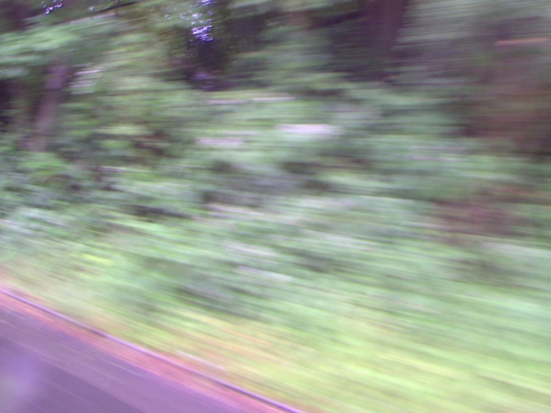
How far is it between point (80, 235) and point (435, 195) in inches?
177

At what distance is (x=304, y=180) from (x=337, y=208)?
0.91 m

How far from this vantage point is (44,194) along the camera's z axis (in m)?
7.06

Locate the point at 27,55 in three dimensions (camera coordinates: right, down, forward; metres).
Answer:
(-3.07, -1.81, 6.32)

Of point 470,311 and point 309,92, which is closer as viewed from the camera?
point 470,311

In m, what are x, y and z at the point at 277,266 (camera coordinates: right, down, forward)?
(0.02, 0.51, 4.28)

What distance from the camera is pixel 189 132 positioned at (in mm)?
6244

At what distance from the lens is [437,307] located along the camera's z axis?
3859 mm

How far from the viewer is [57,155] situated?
8162 millimetres

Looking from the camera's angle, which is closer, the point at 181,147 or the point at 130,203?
the point at 130,203

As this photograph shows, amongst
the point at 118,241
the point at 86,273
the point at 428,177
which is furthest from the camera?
the point at 86,273

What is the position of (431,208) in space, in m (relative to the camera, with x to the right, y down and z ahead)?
(1.77, 0.02, 5.44)

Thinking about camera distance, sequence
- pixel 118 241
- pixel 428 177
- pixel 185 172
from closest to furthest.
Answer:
pixel 428 177, pixel 118 241, pixel 185 172

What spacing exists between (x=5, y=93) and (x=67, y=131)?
5616 millimetres

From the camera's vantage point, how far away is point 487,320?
4.17 meters

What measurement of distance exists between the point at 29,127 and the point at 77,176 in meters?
2.37

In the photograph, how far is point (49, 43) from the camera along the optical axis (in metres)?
5.66

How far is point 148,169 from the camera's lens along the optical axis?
22.8ft

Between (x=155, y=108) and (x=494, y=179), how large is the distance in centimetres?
435

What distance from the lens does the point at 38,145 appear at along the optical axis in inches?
308

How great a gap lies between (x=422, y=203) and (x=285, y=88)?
1998mm

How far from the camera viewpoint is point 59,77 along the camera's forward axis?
7.87 m

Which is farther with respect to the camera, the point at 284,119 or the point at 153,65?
the point at 153,65
